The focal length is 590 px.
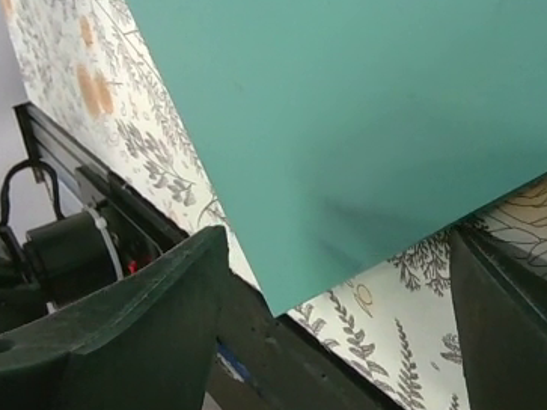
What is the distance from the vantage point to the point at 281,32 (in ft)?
0.54

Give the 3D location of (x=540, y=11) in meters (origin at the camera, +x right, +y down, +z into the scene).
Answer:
(0.049, -0.036, 0.102)

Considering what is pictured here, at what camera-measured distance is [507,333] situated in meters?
0.10

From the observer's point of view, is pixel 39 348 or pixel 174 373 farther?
pixel 174 373

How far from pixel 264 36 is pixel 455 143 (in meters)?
0.07

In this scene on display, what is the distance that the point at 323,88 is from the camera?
0.16 metres

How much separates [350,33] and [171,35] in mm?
90

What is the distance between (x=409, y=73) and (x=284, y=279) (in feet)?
0.32

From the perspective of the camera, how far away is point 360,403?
23.3cm

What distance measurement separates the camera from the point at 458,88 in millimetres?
124

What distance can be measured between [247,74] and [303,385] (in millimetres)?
154

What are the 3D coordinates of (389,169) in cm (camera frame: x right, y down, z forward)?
(3.0, -0.9, 14.9)

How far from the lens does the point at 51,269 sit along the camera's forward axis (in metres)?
0.42

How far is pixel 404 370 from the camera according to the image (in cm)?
19.3

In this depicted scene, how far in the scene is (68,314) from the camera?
0.09 metres

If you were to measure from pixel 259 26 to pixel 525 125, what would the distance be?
87 millimetres

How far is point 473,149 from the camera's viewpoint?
0.13 m

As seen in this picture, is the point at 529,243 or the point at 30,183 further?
the point at 30,183

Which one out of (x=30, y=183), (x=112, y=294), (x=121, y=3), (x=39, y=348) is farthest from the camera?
(x=30, y=183)

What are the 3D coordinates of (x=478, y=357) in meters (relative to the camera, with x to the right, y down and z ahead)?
(0.041, 0.030, 0.116)

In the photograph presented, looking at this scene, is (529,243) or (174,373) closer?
(174,373)

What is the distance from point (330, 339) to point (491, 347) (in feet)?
0.42

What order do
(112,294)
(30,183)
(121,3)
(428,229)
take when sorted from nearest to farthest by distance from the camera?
1. (112,294)
2. (428,229)
3. (121,3)
4. (30,183)
